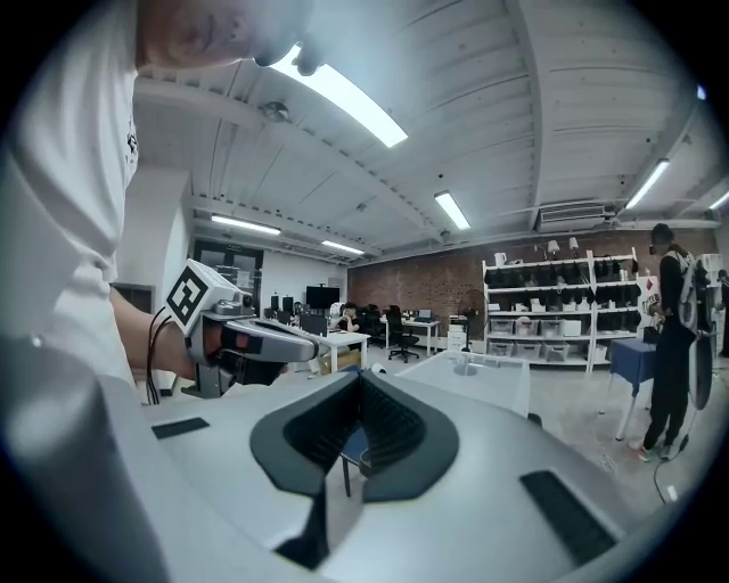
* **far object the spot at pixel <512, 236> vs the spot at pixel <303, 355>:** The spot at pixel <512, 236>.
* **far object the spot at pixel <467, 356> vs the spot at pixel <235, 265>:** The spot at pixel <235, 265>.
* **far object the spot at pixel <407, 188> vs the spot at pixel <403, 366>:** The spot at pixel <403, 366>.
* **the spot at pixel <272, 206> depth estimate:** 8.9 ft.
